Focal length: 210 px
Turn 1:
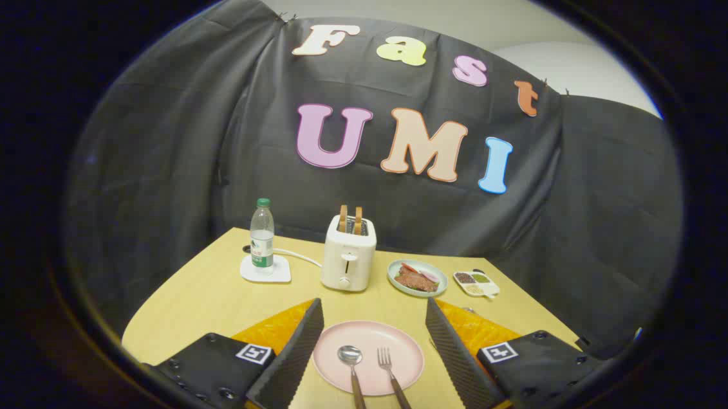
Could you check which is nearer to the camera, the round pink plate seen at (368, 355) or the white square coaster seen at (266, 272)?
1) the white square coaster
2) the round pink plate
2
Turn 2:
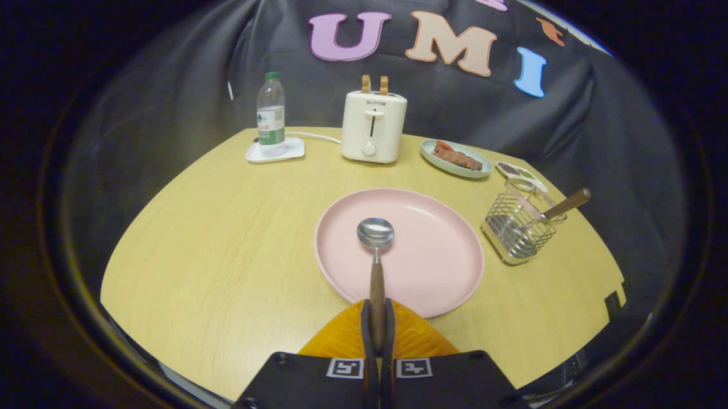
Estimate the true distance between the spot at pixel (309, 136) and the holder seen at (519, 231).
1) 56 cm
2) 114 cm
1
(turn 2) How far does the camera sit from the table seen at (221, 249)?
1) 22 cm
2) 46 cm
1
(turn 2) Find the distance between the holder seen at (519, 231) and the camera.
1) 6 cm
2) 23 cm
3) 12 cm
2
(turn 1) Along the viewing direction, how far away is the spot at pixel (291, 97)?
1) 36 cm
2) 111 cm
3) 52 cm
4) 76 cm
4
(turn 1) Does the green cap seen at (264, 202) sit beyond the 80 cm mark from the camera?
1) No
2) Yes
1
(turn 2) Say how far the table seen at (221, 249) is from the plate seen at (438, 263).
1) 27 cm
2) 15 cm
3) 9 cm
1
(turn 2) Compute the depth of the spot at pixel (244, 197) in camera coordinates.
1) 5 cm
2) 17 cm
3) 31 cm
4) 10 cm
3
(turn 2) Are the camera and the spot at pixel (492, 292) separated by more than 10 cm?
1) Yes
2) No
1
